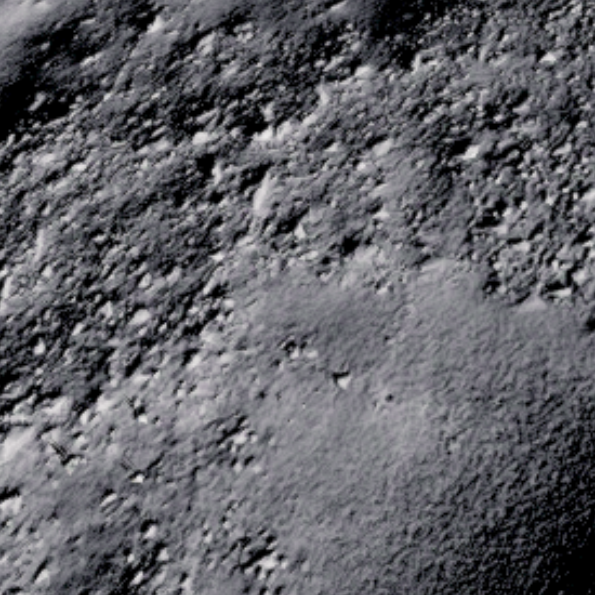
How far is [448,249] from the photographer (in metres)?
2.58

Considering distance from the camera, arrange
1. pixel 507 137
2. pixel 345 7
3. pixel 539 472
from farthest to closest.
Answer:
pixel 345 7 → pixel 507 137 → pixel 539 472

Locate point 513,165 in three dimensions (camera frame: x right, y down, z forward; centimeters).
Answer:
(86, -54, 269)

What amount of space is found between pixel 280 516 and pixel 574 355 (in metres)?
1.06

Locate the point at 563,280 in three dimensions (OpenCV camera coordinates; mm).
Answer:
(930, -82, 2456)

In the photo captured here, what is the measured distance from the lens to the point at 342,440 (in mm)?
2371

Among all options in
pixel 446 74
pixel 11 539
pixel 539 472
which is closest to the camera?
pixel 539 472

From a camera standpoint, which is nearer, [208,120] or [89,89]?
[208,120]

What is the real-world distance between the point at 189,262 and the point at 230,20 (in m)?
1.42

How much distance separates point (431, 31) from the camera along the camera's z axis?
3.09m

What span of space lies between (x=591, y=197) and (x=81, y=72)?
8.15ft

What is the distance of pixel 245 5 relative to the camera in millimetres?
3411

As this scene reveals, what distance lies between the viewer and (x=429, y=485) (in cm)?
227

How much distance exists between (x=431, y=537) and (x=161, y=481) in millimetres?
864

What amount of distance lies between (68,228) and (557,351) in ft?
6.48

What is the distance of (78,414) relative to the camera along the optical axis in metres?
2.57

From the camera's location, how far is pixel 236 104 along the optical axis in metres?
3.10

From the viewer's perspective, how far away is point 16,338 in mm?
2755

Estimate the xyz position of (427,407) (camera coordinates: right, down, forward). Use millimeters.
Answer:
(420, 326, 2364)

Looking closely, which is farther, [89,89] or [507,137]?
[89,89]

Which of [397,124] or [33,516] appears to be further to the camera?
[397,124]

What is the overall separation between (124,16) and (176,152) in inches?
42.6

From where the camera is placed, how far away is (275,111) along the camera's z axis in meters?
3.04
